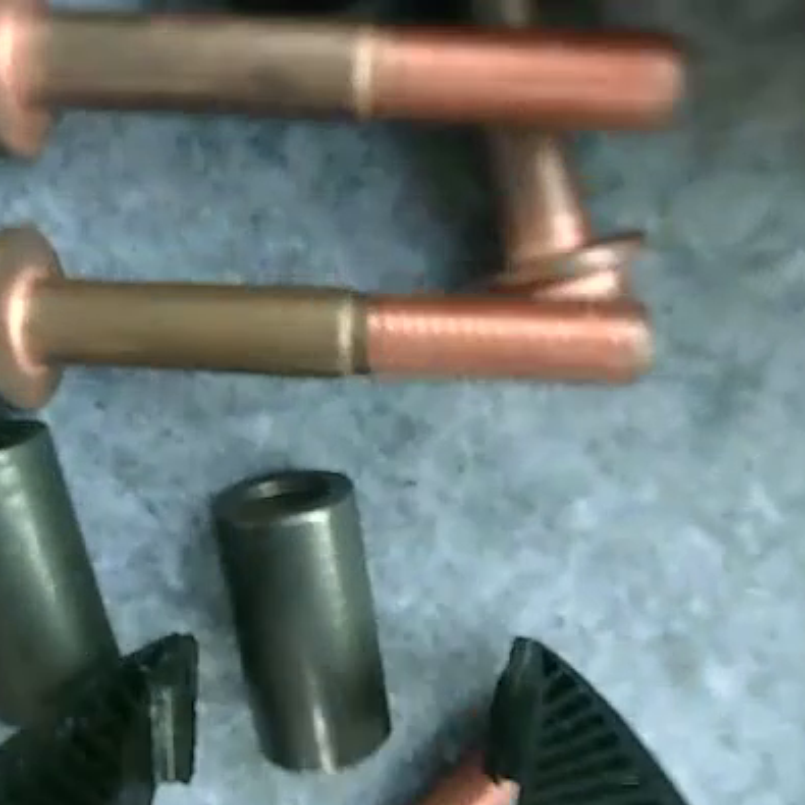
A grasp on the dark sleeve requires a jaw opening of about 1.7 cm.
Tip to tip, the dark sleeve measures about 3.8 cm.
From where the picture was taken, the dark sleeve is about 10.8 cm away.
